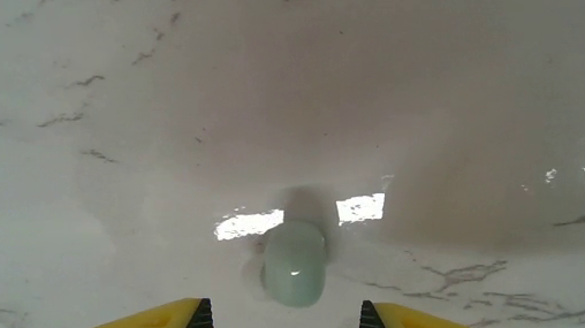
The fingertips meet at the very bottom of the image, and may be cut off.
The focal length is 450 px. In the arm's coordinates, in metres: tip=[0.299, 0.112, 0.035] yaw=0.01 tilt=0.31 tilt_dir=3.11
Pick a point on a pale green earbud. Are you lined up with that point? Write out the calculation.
Pale green earbud: at (295, 264)
Where the gripper would land: (305, 279)
Offset right in the image ≈ -0.003 m
Offset up in the image ≈ 0.003 m
Image right, in the arm's axes = (cos(yaw), sin(yaw)) = (cos(0.01), sin(0.01)) = (1.000, 0.010)
Image up, in the arm's axes = (-sin(yaw), cos(yaw)) = (-0.010, 1.000)
Move = offset right · image right + offset up · image up = -0.003 · (1.000, 0.010) + 0.003 · (-0.010, 1.000) = (-0.003, 0.003) m
Target = tip + move = (0.299, 0.112) + (-0.003, 0.003) = (0.296, 0.115) m
Distance to move = √((-0.003)² + 0.003²) = 0.004 m
Lined up (within 0.02 m)? 0.004 < 0.02, so yes
